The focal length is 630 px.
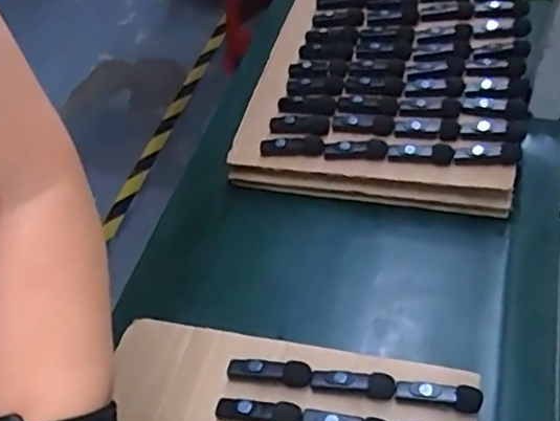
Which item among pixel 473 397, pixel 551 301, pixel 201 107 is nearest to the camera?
pixel 473 397

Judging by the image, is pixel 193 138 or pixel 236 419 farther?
pixel 193 138

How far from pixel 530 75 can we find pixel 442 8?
17.0 cm

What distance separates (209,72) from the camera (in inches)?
78.59

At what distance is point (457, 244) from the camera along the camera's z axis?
2.045 feet

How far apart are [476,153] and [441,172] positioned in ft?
0.128

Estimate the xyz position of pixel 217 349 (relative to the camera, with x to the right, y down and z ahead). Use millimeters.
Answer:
(-51, 114, 521)

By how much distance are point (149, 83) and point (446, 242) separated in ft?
5.110

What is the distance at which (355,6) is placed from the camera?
0.811m

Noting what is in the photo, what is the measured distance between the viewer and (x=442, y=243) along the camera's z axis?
2.055 ft

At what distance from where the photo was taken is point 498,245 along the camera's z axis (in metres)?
0.611

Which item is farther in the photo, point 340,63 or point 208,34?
point 208,34

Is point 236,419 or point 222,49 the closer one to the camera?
point 236,419

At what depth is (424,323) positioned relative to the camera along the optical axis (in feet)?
1.862

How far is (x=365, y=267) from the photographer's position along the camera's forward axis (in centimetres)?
61.2

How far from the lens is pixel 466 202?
24.44 inches

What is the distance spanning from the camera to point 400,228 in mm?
643

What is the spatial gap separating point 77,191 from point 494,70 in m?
0.498

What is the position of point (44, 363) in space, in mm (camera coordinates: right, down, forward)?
(-125, 82, 348)

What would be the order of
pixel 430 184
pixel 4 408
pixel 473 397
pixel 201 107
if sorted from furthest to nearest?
1. pixel 201 107
2. pixel 430 184
3. pixel 473 397
4. pixel 4 408

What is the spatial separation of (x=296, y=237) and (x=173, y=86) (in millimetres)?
1437

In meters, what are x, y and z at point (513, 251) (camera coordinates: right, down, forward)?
(0.229, 0.040, 0.604)

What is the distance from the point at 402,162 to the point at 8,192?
408 mm
